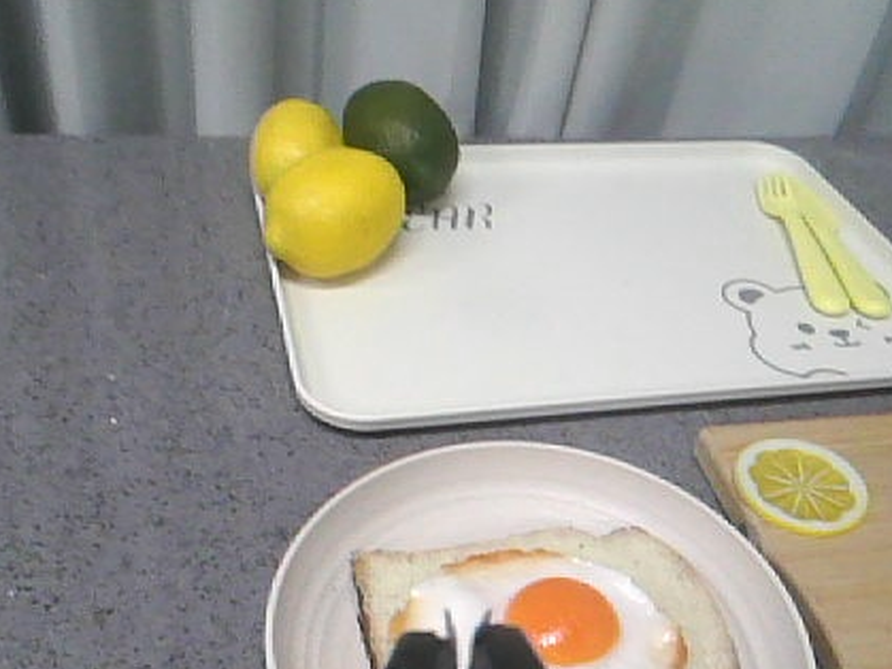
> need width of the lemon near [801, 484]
6 cm
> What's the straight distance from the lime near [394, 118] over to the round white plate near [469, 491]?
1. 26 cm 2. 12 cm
1.
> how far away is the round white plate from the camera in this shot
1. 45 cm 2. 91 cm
1.
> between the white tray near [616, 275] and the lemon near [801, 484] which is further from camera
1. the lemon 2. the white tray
2.
